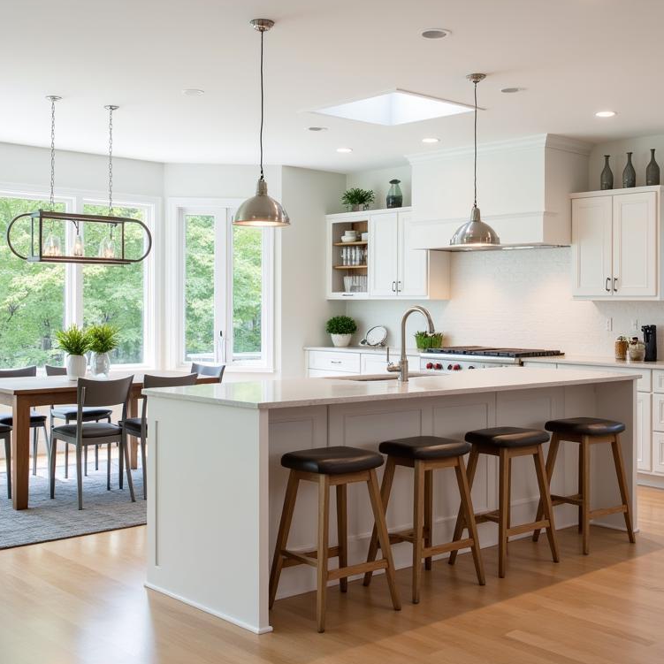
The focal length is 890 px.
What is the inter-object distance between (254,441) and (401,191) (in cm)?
533

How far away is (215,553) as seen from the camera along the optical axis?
3.77 m

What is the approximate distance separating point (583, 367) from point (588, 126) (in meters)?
1.76

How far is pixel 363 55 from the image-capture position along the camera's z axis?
464 cm

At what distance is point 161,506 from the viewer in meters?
4.03

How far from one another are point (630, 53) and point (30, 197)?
17.3ft

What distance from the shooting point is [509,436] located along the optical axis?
4346 mm

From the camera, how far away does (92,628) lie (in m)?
3.62

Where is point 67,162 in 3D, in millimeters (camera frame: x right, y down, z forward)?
(-2350, -1511, 7977)

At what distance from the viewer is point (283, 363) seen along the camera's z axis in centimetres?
865

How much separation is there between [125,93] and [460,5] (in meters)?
2.56

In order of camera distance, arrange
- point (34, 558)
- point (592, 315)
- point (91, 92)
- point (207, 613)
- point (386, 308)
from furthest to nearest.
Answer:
point (386, 308), point (592, 315), point (91, 92), point (34, 558), point (207, 613)

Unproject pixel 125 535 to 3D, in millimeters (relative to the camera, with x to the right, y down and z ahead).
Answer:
(-1174, 1155, 5124)

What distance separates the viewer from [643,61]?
4719 millimetres

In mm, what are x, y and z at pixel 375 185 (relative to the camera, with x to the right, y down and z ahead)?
(430, -1455, 8820)

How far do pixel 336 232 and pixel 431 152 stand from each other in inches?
64.8

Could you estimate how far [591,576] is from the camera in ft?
14.0

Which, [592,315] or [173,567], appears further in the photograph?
[592,315]

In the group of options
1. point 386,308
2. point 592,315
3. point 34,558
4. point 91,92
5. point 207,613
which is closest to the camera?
point 207,613

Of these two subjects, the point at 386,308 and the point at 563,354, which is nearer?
the point at 563,354

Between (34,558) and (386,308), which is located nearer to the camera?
(34,558)

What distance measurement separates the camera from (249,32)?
4279 millimetres

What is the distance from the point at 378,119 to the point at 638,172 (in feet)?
6.99
